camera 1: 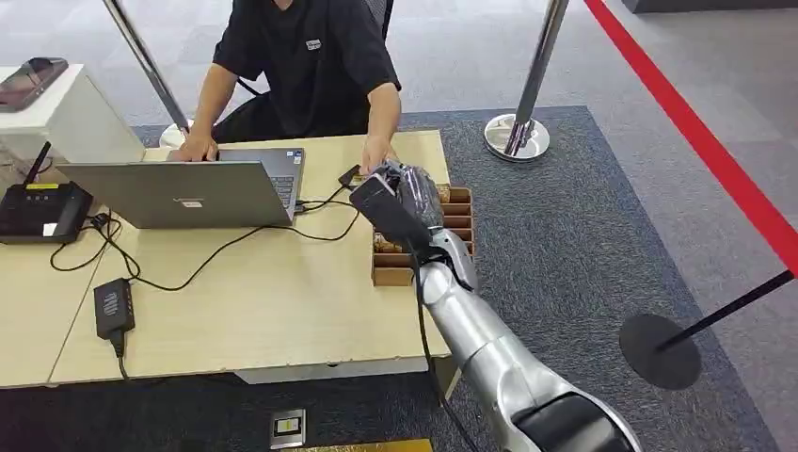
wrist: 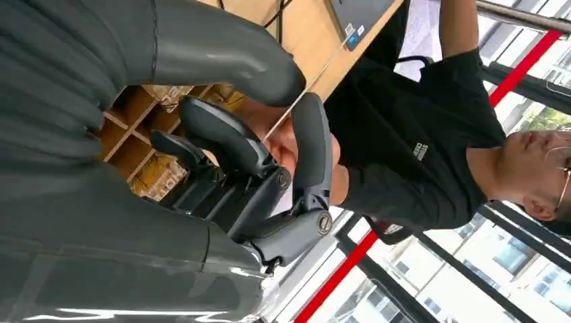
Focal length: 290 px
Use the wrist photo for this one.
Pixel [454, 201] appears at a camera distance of 0.543 m.
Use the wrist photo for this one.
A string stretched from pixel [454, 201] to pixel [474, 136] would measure 0.143 m.
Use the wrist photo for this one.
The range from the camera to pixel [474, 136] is 0.576 m.
